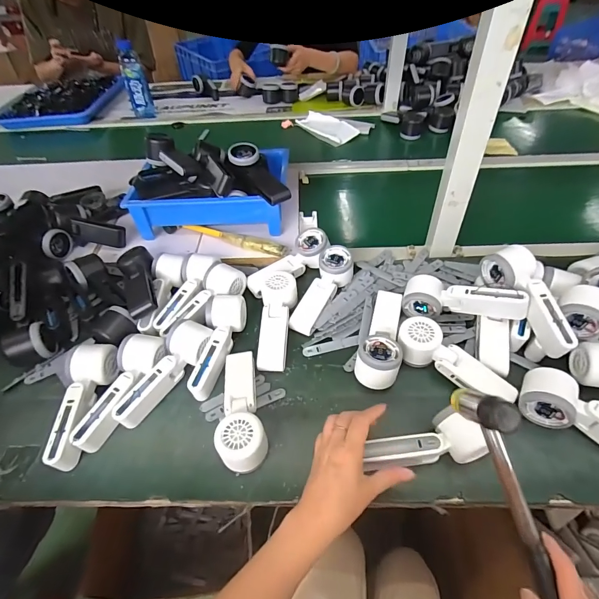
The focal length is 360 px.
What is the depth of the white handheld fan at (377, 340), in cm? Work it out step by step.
Edges: (391, 292), (373, 390)
Actual span ~ 14.5 cm
Span in pixels = sqrt((391 - 373)**2 + (390 - 292)**2) = 100 px
Depth = focal length * actual span / span in pixels = 360 * 14.5 / 100 = 52.2 cm
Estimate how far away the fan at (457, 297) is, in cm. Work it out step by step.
Edges: (402, 295), (529, 304)
Actual span ~ 18.8 cm
Span in pixels = sqrt((529 - 402)**2 + (304 - 295)**2) = 127 px
Depth = focal length * actual span / span in pixels = 360 * 18.8 / 127 = 53.3 cm
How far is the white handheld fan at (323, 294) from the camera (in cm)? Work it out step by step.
Edges: (345, 247), (302, 334)
Actual span ~ 16.4 cm
Span in pixels = sqrt((345 - 302)**2 + (334 - 247)**2) = 97 px
Depth = focal length * actual span / span in pixels = 360 * 16.4 / 97 = 60.9 cm
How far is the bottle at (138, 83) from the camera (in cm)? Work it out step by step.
Edges: (124, 39), (145, 118)
Actual span ~ 27.0 cm
Span in pixels = sqrt((145 - 124)**2 + (118 - 39)**2) = 82 px
Depth = focal length * actual span / span in pixels = 360 * 27.0 / 82 = 118.5 cm
